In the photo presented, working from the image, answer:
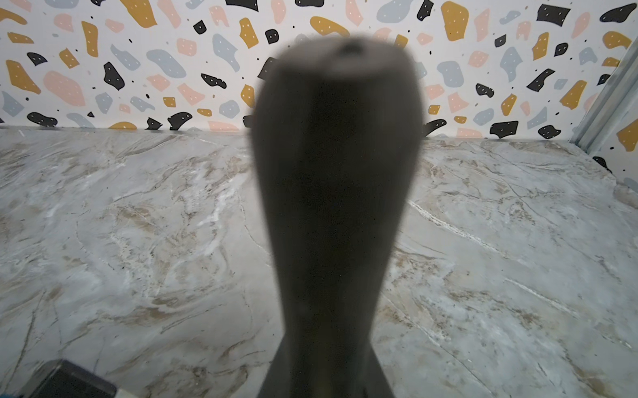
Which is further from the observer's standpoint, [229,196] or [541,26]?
[541,26]

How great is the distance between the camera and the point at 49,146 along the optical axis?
0.45m

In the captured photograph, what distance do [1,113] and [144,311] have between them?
0.54m

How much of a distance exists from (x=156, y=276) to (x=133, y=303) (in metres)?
0.03

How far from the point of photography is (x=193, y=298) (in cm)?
28.1

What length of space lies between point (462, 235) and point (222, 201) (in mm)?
320

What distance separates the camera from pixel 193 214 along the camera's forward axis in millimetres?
358

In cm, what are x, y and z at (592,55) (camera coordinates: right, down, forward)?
(48.8, -24.0, 46.0)

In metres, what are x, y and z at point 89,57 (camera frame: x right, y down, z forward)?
(-0.380, -0.221, 0.448)

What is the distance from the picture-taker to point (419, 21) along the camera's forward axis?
426mm

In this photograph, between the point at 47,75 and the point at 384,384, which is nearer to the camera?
the point at 384,384

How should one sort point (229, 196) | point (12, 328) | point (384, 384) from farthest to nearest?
point (229, 196) > point (12, 328) > point (384, 384)

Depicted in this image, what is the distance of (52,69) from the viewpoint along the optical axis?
458 mm

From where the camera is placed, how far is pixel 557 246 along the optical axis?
340mm

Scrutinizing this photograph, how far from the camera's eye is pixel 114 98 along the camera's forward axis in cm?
49.4

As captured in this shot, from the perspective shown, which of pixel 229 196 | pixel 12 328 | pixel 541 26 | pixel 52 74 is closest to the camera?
pixel 12 328

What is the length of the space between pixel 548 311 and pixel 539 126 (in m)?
0.42

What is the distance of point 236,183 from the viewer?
40.4cm

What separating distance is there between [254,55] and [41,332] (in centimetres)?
41.7

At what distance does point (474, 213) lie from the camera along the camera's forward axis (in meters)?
0.38

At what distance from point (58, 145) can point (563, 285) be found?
2.411ft

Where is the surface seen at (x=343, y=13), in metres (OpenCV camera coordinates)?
(0.039, -0.277, 0.419)

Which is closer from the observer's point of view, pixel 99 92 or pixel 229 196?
pixel 229 196
